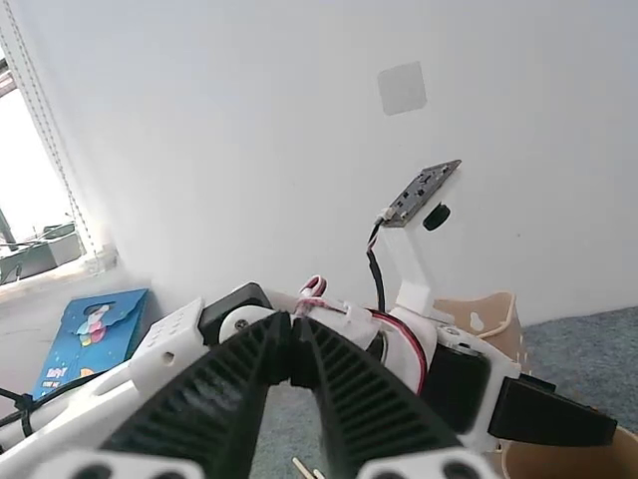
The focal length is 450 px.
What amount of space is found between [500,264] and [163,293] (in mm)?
556

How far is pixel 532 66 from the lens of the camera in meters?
0.544

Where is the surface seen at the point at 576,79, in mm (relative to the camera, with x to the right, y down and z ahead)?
(294, -191, 535)

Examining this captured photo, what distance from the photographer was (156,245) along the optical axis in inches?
30.10

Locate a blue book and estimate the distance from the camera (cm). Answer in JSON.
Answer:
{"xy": [90, 329], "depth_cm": 78.2}

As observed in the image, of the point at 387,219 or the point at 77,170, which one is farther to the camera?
the point at 77,170

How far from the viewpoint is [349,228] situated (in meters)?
0.664

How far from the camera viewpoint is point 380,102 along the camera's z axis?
60.0 cm

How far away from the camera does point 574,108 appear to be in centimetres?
54.5

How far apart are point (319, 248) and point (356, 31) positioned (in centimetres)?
30.5

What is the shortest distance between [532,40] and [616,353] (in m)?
0.372

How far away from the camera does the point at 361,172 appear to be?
63.6 centimetres

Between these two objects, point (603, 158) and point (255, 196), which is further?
point (255, 196)

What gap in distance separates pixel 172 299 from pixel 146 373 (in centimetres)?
63.1

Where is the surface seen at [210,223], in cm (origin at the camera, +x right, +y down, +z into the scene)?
(-18.9, -2.7, 72.3)

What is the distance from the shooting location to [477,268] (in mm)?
630

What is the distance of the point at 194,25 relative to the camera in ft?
2.046
